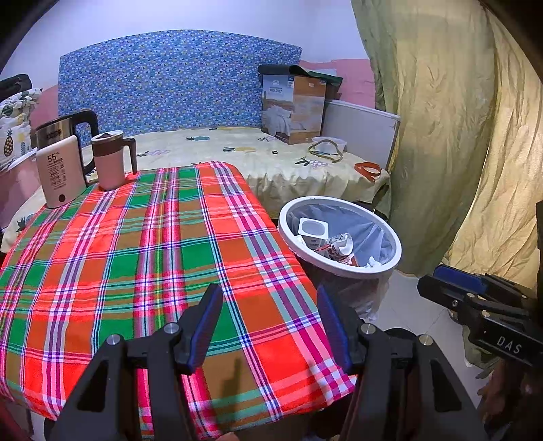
closest between point [354, 332] and point [241, 298] = point [354, 332]
sensor-to-point [205, 117] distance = 1343 millimetres
range point [205, 117] to point [409, 90] = 1375 millimetres
measured distance point [354, 332] to point [267, 163] = 852 millimetres
viewer distance to point [171, 137] = 1166 millimetres
point [186, 264] vs point [267, 163] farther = point [267, 163]
